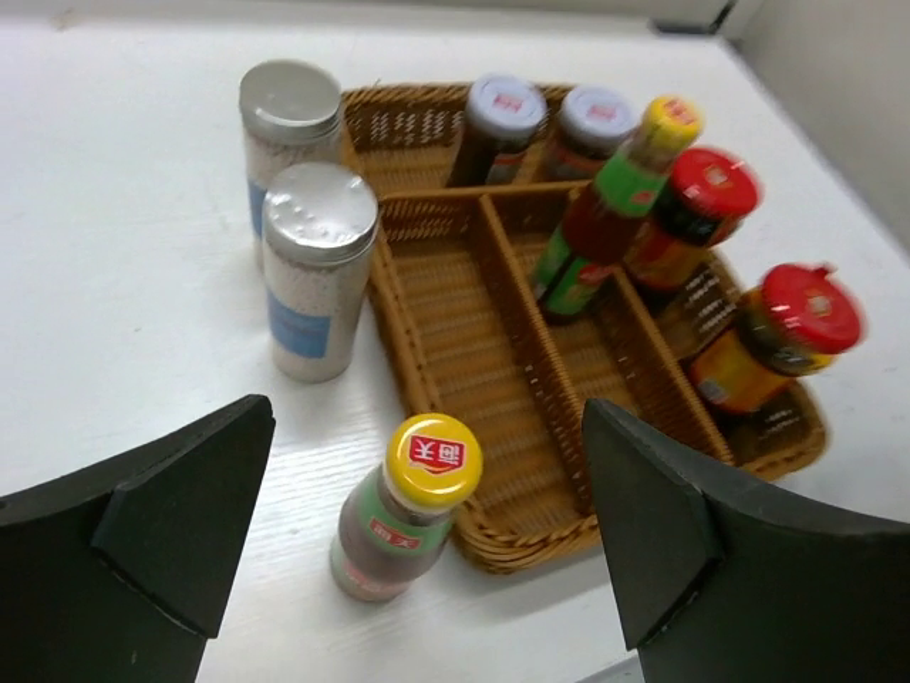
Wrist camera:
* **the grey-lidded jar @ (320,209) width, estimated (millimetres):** 54
